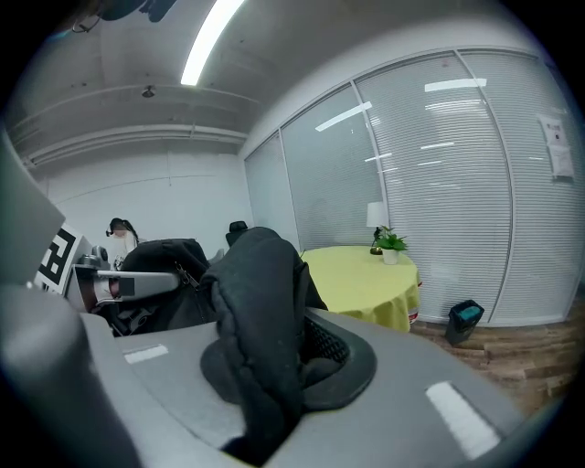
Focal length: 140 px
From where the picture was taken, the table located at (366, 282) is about 61 cm away.
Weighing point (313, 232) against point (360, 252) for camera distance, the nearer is point (360, 252).
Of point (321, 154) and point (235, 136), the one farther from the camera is point (235, 136).
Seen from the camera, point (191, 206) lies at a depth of 204 cm.
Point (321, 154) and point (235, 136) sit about 188 cm from each other.
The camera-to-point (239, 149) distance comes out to 252 cm.
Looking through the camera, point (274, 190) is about 203 cm away.
